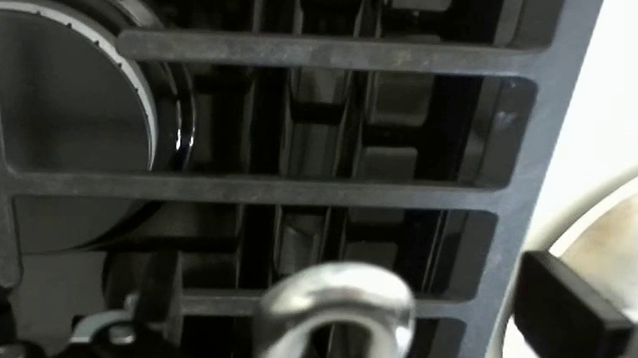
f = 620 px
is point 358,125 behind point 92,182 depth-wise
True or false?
true
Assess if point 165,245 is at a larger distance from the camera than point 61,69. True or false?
true
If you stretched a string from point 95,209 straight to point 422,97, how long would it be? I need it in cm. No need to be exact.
14 centimeters
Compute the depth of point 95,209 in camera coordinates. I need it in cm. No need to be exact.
24 centimeters
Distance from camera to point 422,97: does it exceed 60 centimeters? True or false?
false
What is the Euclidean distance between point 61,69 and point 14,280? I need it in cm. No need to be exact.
8 centimeters
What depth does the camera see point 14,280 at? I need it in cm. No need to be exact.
22 centimeters
